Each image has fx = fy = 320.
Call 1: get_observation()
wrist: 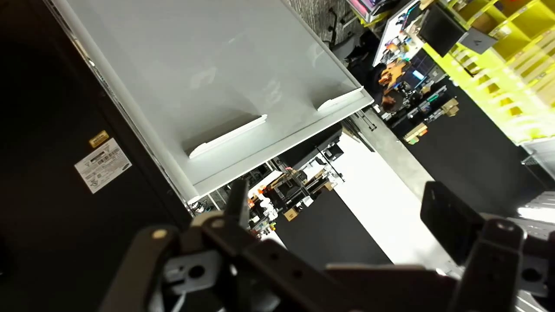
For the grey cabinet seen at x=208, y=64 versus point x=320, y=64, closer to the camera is the grey cabinet seen at x=208, y=64.
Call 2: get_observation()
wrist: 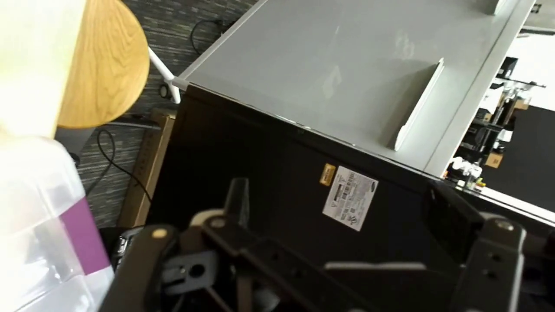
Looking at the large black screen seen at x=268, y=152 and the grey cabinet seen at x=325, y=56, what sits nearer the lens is the large black screen.
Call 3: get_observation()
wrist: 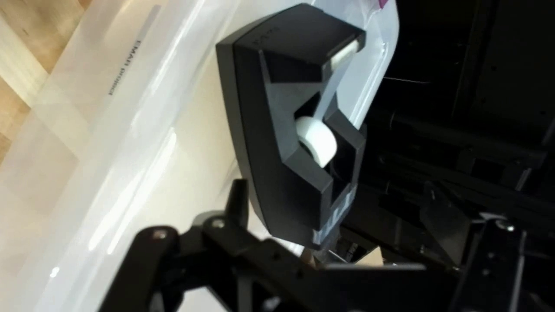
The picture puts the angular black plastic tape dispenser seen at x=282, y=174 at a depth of 19 centimetres.
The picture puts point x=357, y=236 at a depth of 147 centimetres.
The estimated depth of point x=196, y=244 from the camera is 11 centimetres.
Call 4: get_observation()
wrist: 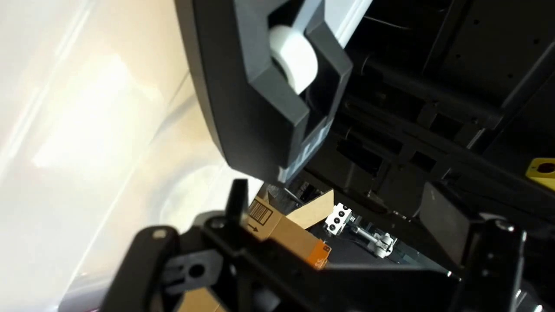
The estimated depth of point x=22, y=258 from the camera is 15 centimetres.
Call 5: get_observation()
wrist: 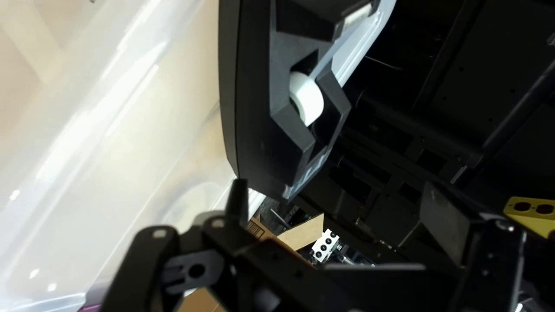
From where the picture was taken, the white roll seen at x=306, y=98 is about 20 centimetres away.
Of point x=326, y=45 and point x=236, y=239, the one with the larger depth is point x=326, y=45.
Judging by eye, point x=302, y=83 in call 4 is 16 centimetres from the camera.
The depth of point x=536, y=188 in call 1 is 569 centimetres.
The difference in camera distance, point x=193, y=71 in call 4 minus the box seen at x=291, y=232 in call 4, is -45 centimetres.
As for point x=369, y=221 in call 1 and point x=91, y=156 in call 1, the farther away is point x=369, y=221 in call 1.
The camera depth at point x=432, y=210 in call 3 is 15 centimetres.
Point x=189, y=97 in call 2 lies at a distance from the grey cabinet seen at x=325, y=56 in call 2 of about 63 centimetres.
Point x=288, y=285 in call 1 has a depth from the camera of 8 centimetres.
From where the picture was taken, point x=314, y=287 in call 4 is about 8 centimetres away.
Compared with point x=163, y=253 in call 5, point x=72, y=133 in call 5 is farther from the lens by 4 centimetres.
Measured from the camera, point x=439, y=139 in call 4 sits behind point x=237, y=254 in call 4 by 64 centimetres.
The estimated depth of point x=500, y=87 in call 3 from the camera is 60 centimetres.
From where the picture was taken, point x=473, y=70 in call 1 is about 319 centimetres away.
